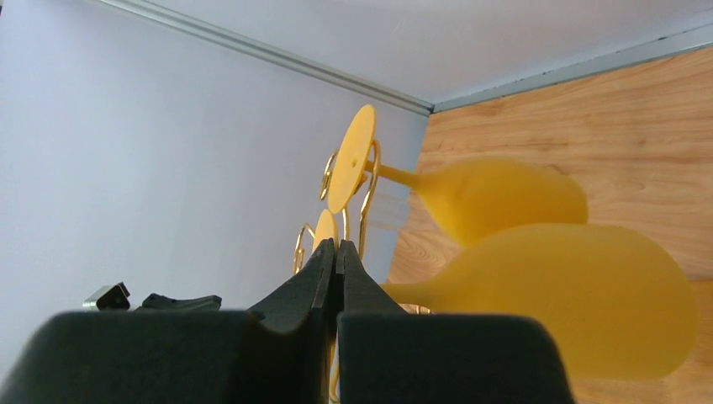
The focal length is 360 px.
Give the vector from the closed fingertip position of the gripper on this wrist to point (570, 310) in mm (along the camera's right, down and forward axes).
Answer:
(100, 28, 6)

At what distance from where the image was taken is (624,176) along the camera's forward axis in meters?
0.412

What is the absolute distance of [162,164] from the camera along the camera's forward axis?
0.817 metres

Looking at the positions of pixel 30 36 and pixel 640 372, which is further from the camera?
pixel 30 36

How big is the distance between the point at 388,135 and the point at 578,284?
82.4 cm

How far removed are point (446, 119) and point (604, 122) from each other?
1.332 ft

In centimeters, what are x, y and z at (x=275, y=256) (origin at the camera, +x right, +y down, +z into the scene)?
(-19.6, 14.2, 91.1)

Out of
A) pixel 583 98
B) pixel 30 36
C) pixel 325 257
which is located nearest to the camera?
pixel 325 257

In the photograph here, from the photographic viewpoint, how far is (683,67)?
1.248 feet

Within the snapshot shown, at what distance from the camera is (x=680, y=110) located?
1.224 ft

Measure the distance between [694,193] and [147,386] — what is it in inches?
18.42

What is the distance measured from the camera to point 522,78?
0.633 meters

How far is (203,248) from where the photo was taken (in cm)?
86.2

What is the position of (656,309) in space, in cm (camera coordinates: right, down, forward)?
(13.3, 4.8, 15.7)

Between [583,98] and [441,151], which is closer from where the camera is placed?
[583,98]

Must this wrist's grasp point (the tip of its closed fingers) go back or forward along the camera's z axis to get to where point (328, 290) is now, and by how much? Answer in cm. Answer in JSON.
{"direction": "back", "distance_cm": 5.7}

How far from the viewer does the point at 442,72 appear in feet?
2.349

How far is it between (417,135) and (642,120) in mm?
597

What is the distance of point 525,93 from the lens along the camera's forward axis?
0.605 meters

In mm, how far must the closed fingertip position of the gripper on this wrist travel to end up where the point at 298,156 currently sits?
770

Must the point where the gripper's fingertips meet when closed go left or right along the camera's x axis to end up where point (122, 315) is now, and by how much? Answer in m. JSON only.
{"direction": "left", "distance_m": 0.016}

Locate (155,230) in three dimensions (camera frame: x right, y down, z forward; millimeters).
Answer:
(-456, 70, 828)

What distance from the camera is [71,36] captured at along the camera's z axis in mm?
742

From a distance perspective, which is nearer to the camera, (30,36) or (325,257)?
(325,257)

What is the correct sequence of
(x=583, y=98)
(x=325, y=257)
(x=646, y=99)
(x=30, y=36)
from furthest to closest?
1. (x=30, y=36)
2. (x=583, y=98)
3. (x=646, y=99)
4. (x=325, y=257)

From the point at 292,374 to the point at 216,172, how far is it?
86.1 cm

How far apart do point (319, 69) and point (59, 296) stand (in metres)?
0.778
